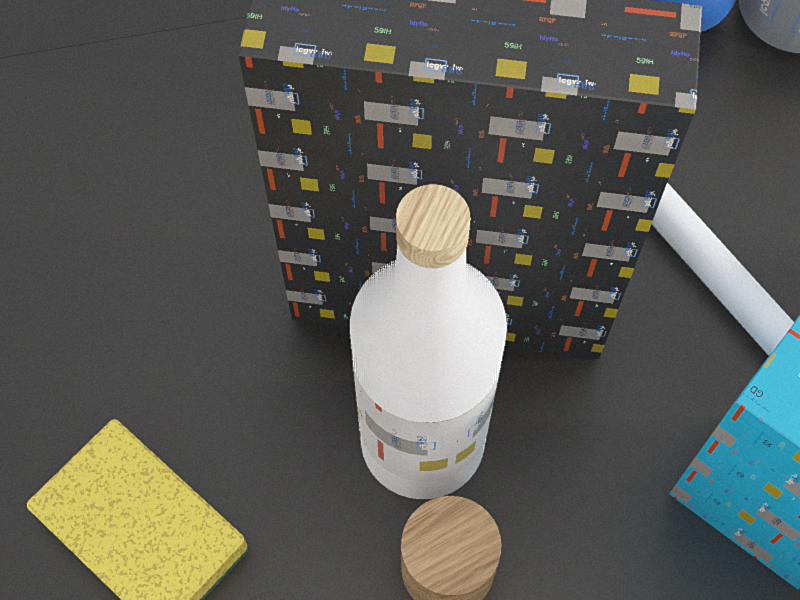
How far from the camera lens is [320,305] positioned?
81.3 cm

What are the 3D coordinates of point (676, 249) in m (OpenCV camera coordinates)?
(0.177, -0.032, 0.848)

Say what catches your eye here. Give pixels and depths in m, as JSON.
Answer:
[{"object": "cylinder", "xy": [450, 550], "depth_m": 0.725}, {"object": "box", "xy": [480, 124], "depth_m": 0.592}]

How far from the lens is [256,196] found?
87.7 cm

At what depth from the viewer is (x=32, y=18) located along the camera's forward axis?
1.979 meters

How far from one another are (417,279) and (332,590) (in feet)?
0.934

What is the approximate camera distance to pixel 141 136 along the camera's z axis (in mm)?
896

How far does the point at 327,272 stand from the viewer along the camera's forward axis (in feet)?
2.511

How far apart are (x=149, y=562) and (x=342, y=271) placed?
0.199m

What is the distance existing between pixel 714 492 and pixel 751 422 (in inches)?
4.45

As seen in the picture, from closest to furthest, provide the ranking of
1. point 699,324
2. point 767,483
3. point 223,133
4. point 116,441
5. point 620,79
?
point 620,79, point 767,483, point 116,441, point 699,324, point 223,133

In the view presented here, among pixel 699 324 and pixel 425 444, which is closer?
pixel 425 444

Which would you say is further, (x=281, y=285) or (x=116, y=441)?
(x=281, y=285)

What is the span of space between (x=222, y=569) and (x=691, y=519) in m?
0.279

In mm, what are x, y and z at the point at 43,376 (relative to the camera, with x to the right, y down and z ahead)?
(-223, 48, 828)

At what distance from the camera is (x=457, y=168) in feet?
2.071

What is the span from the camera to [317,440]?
811mm

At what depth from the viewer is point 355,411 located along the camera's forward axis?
818 mm
